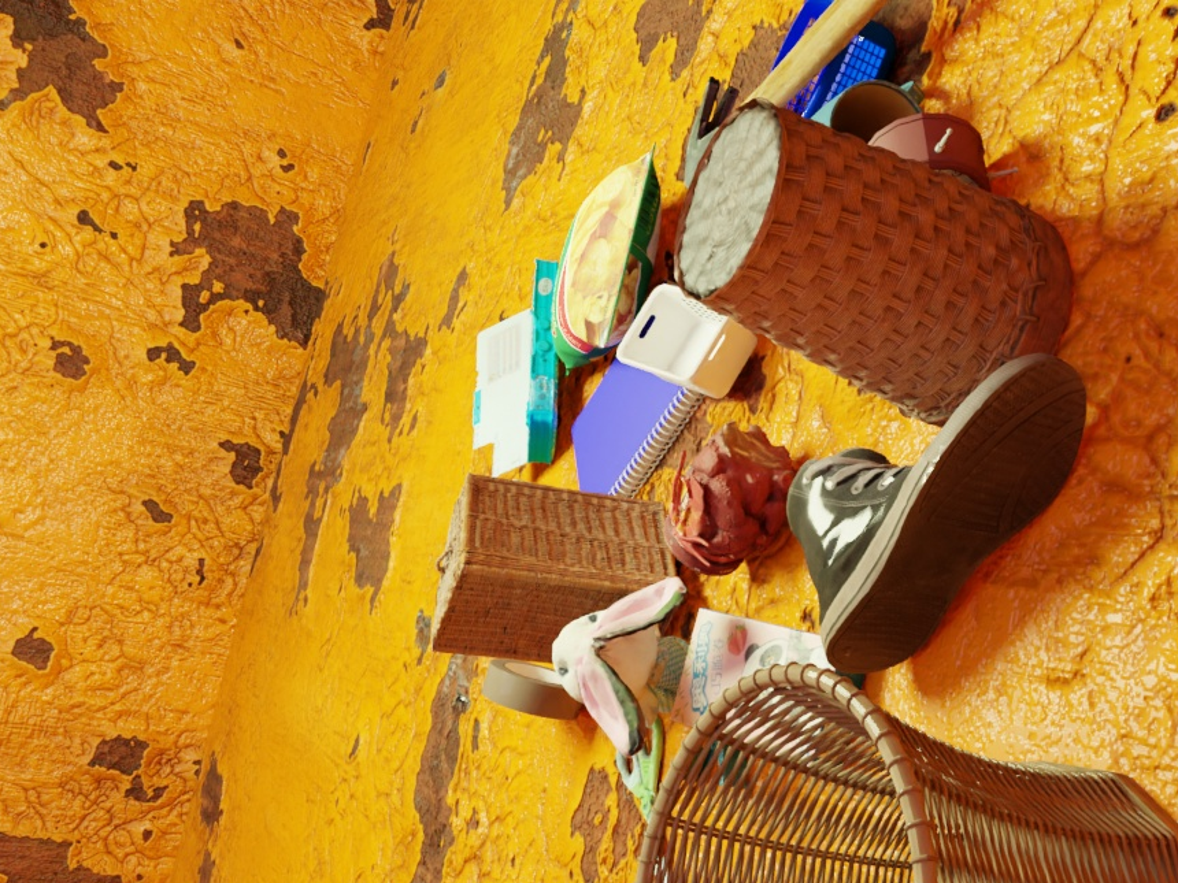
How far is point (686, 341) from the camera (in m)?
1.068
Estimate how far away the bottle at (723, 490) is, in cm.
95.6
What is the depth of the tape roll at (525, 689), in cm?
117.8
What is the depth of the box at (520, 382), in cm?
144.6
